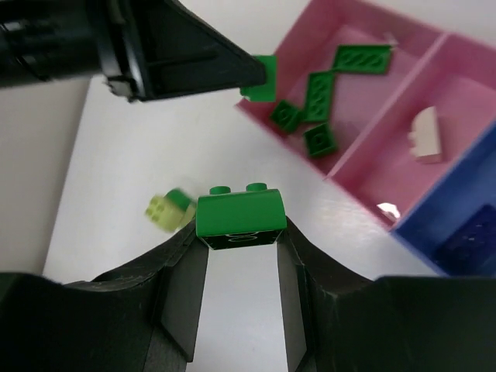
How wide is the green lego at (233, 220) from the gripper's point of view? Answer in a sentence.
The estimated width of the green lego at (233, 220) is 3.4 centimetres.
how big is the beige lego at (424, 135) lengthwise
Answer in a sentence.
End to end, the beige lego at (424, 135) spans about 5.0 centimetres.
